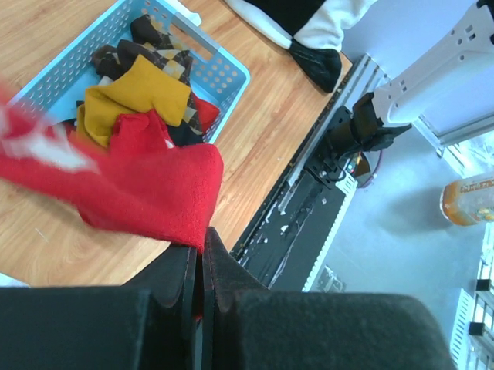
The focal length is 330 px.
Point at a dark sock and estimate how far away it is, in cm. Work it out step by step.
Pixel: (319, 62)
Endpoints: (291, 56), (340, 74)
Size in the image = sqrt((340 - 291)^2 + (74 - 56)^2) = 52 px
Real size ≈ 10.6 cm
Depth = focal length * real size / size in the image = 330 * 10.6 / 52 = 67.3 cm
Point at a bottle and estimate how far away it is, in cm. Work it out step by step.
Pixel: (480, 198)
Endpoints: (478, 175), (485, 221)
Size in the image = sqrt((485 - 478)^2 + (221 - 175)^2) = 47 px
Real size ≈ 9.8 cm
Depth = focal length * real size / size in the image = 330 * 9.8 / 47 = 68.8 cm
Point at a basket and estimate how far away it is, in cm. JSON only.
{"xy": [50, 92], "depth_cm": 41.1}
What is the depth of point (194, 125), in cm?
46.7
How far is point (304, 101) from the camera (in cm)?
66.6
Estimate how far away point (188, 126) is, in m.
0.451
